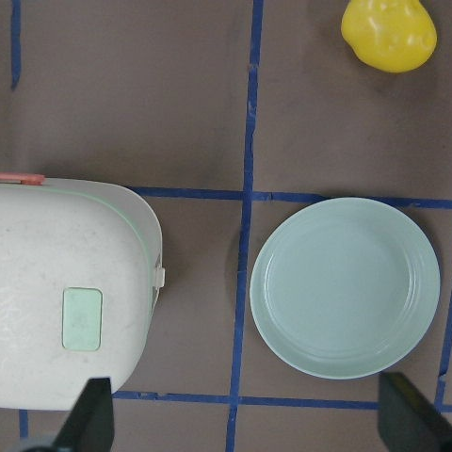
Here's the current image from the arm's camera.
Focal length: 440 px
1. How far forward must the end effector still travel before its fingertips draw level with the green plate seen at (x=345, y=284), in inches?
13 inches more.
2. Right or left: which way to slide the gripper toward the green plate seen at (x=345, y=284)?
Right, as far as I can tell.
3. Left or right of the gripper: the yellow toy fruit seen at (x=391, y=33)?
Right.
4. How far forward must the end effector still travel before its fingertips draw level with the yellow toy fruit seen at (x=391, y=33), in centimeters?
Estimated 27 centimeters.
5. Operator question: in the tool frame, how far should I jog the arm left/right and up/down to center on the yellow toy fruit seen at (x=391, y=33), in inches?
Move the gripper 6 inches to the right and 8 inches up.
